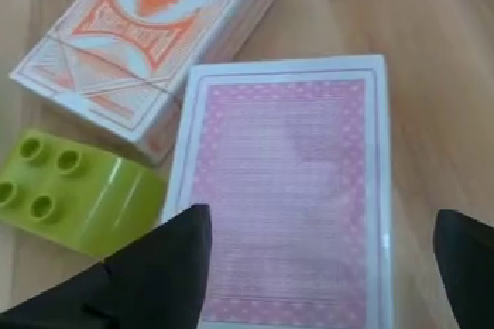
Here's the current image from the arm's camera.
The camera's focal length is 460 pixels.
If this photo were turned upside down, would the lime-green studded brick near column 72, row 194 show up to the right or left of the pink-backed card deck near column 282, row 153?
Right

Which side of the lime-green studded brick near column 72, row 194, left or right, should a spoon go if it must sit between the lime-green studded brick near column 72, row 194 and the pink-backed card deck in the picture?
Right

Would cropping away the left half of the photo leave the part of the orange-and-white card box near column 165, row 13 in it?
No

